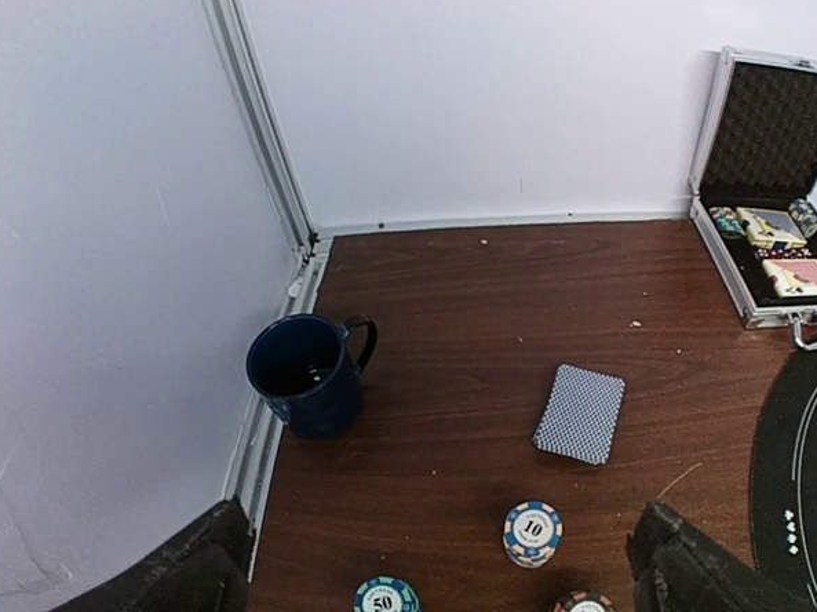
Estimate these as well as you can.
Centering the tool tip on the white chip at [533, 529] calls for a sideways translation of 2.6 inches to the right.
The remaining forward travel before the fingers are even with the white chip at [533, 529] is 5.3 inches.
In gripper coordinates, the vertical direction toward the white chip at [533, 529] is down.
